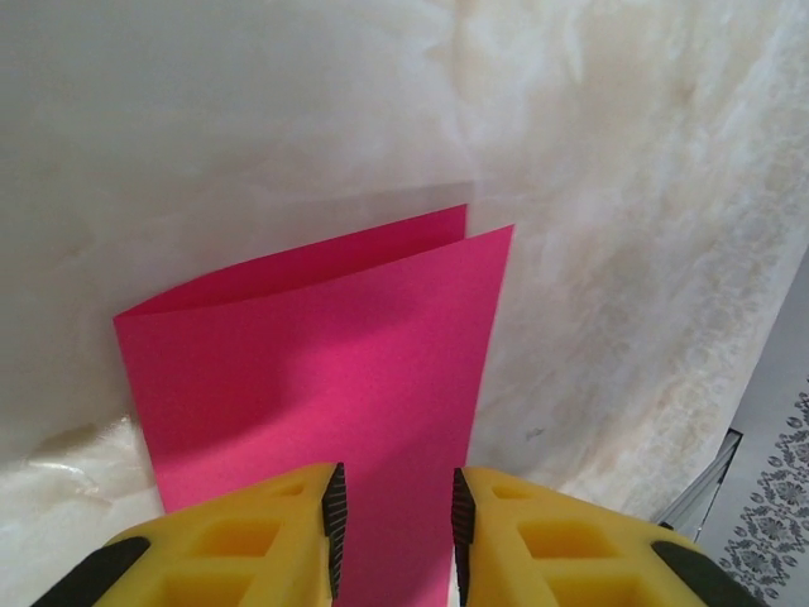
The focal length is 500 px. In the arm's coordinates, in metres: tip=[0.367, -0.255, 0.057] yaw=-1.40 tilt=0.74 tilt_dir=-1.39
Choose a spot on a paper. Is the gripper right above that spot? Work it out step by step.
Paper: pixel (333, 350)
Going straight down, the gripper lands at: (293, 399)
Offset right in the picture ≈ 0.012 m
Offset up in the picture ≈ 0.009 m
Picture right, in the arm's axes = (cos(yaw), sin(yaw)) = (cos(-1.40), sin(-1.40)) = (0.170, -0.985)
Picture up, in the arm's axes = (-sin(yaw), cos(yaw)) = (0.985, 0.170)
Move = offset right · picture right + offset up · picture up = 0.012 · (0.170, -0.985) + 0.009 · (0.985, 0.170) = (0.011, -0.010) m
Target = tip + move = (0.367, -0.255) + (0.011, -0.010) = (0.378, -0.265) m
Length of the move = √(0.011² + (-0.010)²) = 0.015 m
Lined up (within 0.02 m)? 0.015 < 0.02, so yes
